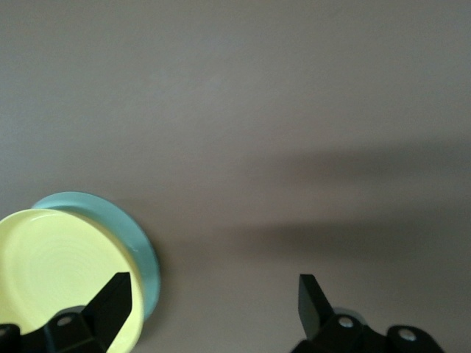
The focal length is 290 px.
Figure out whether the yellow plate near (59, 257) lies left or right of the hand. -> left
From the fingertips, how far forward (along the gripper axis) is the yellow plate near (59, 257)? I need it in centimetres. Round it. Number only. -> 15
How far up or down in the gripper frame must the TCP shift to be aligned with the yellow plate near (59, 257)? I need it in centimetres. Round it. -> 5 down
